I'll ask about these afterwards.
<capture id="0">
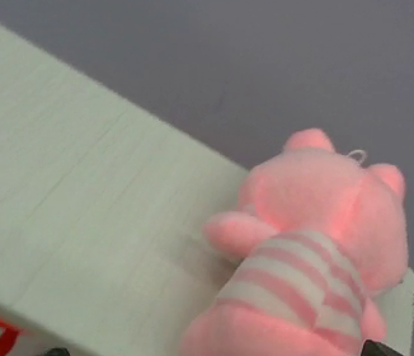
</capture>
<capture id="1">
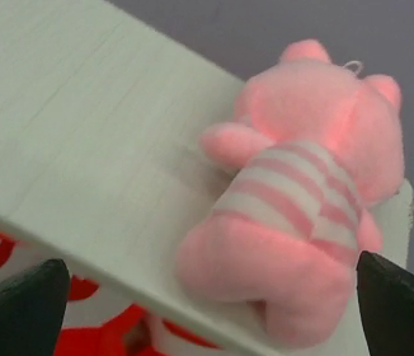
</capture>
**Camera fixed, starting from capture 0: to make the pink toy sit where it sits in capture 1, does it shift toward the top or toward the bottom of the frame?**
Toward the top.

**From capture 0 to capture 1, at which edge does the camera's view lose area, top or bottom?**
Top.

